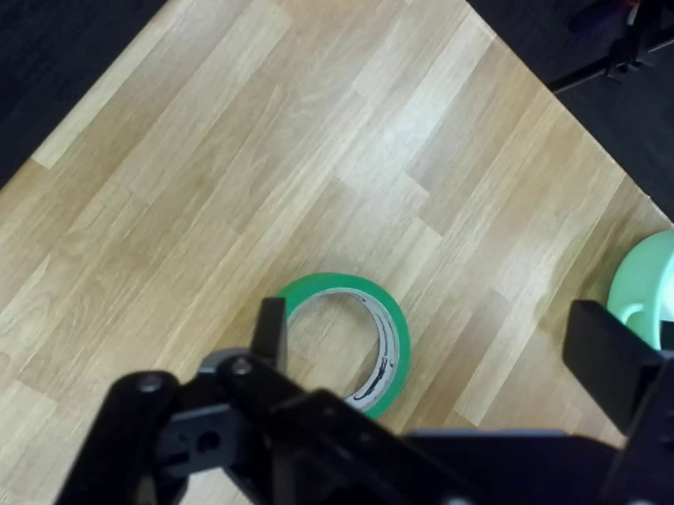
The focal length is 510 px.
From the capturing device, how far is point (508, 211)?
15.52 inches

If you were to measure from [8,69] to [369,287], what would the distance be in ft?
3.051

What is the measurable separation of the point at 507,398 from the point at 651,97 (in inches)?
58.12

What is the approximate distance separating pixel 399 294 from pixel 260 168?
129 millimetres

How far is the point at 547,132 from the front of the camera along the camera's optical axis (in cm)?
40.6

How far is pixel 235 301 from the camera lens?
0.325 metres

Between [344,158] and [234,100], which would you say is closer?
[234,100]

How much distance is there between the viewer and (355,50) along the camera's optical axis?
1.149 feet

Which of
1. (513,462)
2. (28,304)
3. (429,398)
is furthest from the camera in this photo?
(429,398)

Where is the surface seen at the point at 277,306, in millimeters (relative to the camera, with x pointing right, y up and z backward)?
(-17, -16, -148)

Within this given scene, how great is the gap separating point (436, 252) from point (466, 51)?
15.0cm

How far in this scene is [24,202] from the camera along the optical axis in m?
0.285

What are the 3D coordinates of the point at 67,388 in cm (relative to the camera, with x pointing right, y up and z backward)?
(-15.4, -7.8, -29.3)

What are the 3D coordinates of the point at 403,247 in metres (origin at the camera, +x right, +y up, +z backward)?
(0.047, 0.003, -0.364)

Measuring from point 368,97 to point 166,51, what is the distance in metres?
0.133

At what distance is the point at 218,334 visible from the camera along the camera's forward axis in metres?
0.322

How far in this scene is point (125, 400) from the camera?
0.101 m

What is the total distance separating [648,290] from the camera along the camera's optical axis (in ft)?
1.250

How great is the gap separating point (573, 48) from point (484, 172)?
124.7 centimetres

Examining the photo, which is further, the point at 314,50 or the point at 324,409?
the point at 314,50

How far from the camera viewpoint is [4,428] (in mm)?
282

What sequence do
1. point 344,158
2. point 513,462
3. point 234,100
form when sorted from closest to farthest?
point 513,462 → point 234,100 → point 344,158

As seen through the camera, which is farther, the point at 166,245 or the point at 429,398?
the point at 429,398
